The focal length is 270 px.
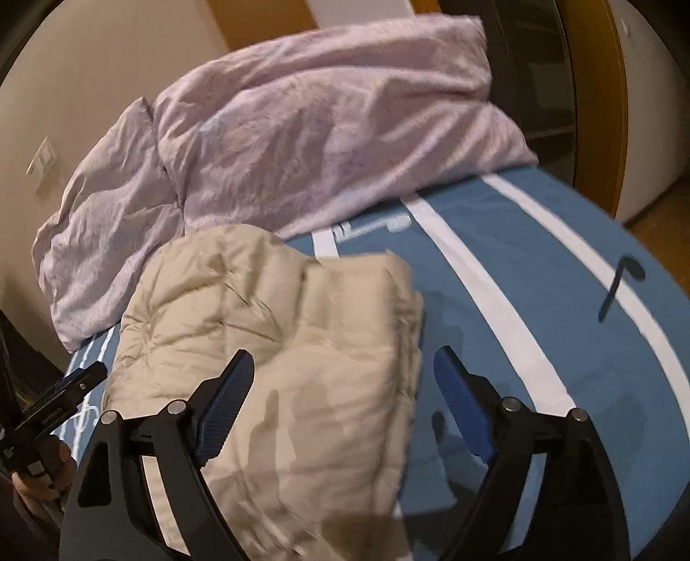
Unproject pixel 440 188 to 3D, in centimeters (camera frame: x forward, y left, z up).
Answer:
(34.5, -13.6, 13.1)

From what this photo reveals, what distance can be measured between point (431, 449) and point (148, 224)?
0.516 metres

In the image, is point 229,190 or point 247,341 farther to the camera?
point 229,190

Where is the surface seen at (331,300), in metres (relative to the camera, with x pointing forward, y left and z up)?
(0.174, 0.008, -0.013)

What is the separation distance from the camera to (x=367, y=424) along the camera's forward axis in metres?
0.116

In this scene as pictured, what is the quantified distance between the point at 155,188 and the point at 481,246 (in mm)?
507

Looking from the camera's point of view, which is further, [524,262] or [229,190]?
[229,190]

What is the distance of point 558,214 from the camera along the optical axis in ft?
0.771

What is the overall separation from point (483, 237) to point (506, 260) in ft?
0.135

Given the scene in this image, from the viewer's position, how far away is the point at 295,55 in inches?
10.14

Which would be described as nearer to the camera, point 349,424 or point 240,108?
point 349,424

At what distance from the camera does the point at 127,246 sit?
14.74 inches

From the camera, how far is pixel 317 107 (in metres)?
0.274

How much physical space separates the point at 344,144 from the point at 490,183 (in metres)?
0.211

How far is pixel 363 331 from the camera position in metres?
0.149

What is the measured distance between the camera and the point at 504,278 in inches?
8.18

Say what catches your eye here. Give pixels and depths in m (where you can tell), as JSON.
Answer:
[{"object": "white panel", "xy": [647, 130]}, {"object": "plain beige wall", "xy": [108, 86]}, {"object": "jacket", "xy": [280, 345], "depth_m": 0.164}, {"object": "white switch plate", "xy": [42, 162]}]

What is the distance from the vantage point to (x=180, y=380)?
141mm
